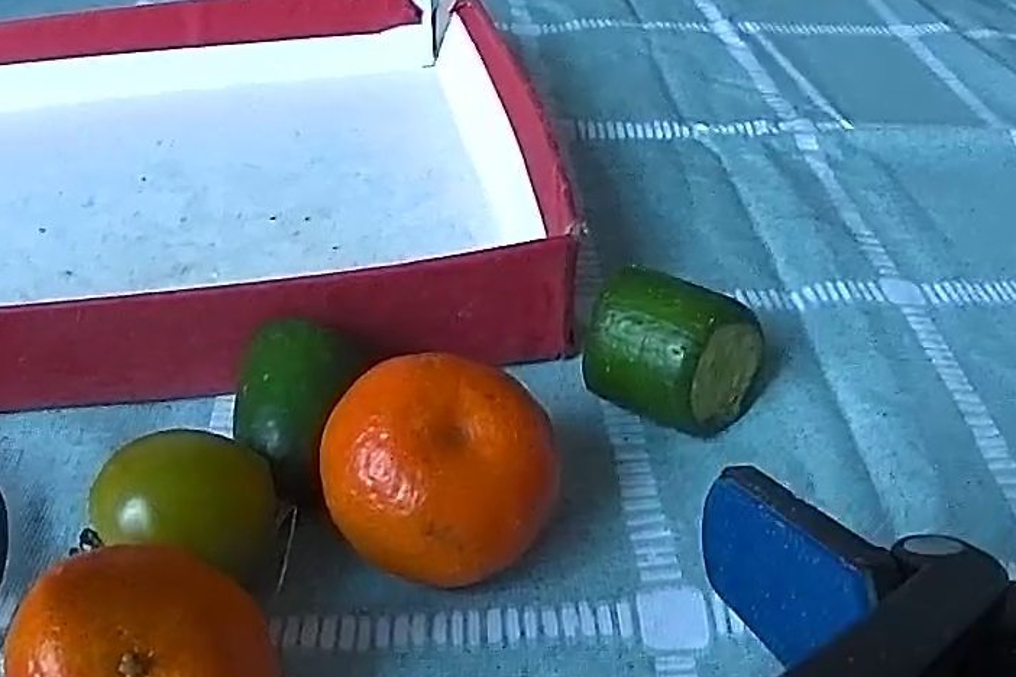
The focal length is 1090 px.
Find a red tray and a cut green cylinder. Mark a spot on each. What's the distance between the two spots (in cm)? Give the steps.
Red tray: at (22, 337), depth: about 23.0 cm
Cut green cylinder: at (673, 347), depth: about 22.0 cm
Offset in the image plane: about 14.0 cm
Depth offset = 23.0 - 22.0 = 1.0 cm
Total distance = sqrt(offset in the image plane^2 + depth offset^2) = sqrt(14.0^2 + 1.0^2) = 14.0 cm
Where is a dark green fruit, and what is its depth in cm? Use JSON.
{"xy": [293, 384], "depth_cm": 21.4}
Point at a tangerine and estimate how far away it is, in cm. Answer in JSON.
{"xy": [141, 673], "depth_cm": 14.5}
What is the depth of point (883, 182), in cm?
32.1
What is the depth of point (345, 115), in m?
0.372
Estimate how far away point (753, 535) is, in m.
0.117
